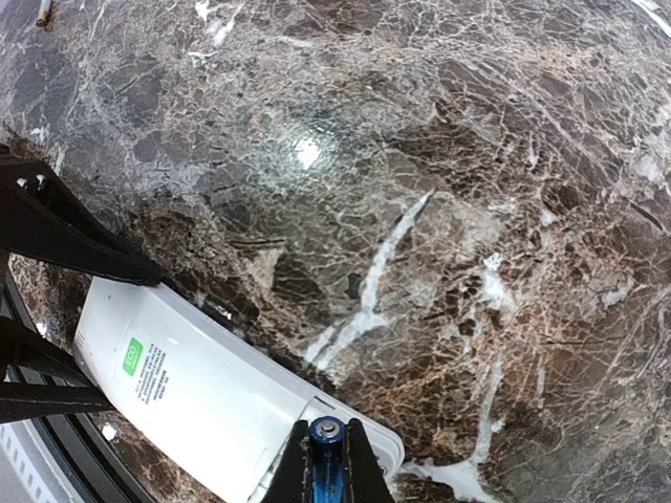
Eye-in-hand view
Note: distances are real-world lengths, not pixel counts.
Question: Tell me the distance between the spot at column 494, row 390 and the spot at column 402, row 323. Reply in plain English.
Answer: About 1.5 inches.

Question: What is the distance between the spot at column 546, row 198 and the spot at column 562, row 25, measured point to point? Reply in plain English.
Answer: Looks like 3.2 inches.

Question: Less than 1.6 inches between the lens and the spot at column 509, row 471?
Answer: No

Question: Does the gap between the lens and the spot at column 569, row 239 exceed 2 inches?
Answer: Yes

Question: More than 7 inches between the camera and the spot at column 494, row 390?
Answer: No

